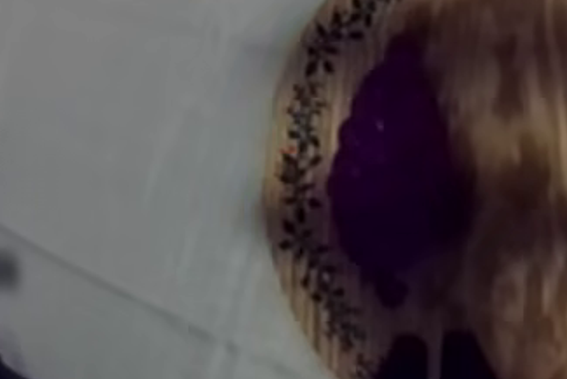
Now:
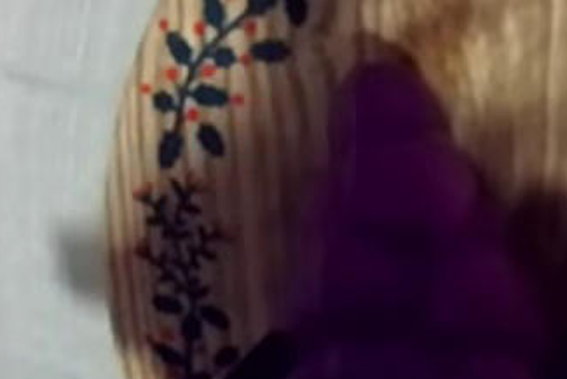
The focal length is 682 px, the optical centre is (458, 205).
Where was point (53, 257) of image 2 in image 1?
[238, 121]
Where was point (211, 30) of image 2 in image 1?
[334, 27]
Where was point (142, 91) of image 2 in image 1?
[302, 48]
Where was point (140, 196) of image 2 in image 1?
[292, 90]
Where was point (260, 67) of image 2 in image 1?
[351, 41]
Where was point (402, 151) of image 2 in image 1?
[397, 59]
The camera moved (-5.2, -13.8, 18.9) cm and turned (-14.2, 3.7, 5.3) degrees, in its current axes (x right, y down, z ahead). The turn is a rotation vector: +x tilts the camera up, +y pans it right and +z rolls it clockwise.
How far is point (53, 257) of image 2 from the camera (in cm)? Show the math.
In image 1: (238, 121)
Lens distortion: too large to triangulate
Depth ~ 15.4 cm
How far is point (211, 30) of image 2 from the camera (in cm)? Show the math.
In image 1: (334, 27)
Lens distortion: too large to triangulate
Depth ~ 12.8 cm
